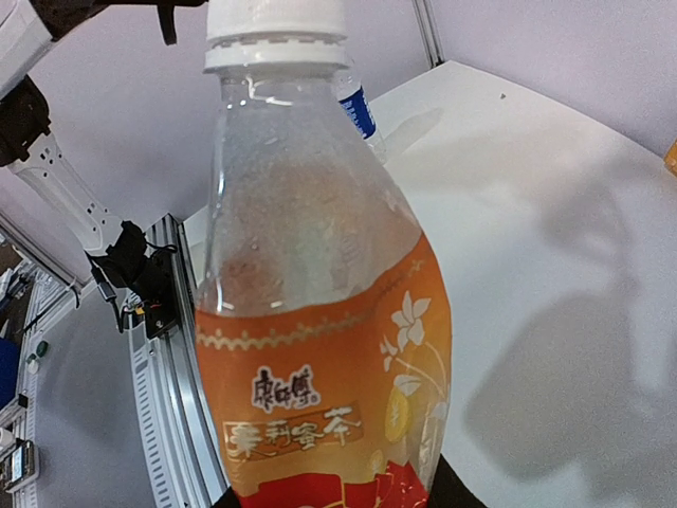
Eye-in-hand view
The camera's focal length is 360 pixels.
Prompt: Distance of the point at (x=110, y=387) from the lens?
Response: Roughly 19.2 inches

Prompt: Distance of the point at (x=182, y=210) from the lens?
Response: Roughly 29.6 inches

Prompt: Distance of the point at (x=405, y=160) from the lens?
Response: Roughly 22.2 inches

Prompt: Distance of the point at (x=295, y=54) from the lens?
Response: Roughly 2.4 inches

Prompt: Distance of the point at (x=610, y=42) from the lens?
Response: Roughly 14.3 inches

